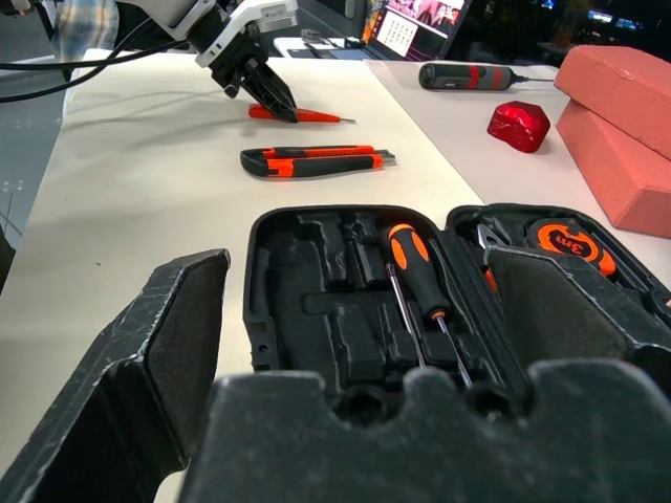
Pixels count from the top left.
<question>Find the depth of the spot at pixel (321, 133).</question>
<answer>around 446 mm</answer>
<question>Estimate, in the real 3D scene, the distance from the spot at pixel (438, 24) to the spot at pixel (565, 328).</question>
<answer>around 916 mm</answer>
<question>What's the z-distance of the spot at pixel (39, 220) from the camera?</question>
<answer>around 293 mm</answer>
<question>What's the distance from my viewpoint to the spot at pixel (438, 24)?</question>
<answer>around 840 mm</answer>
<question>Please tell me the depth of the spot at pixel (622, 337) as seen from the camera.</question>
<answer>around 59 mm</answer>
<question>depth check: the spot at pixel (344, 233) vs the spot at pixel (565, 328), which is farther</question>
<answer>the spot at pixel (344, 233)</answer>
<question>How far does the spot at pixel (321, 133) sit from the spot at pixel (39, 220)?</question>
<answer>around 270 mm</answer>
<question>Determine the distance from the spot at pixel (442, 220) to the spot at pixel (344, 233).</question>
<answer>around 103 mm</answer>
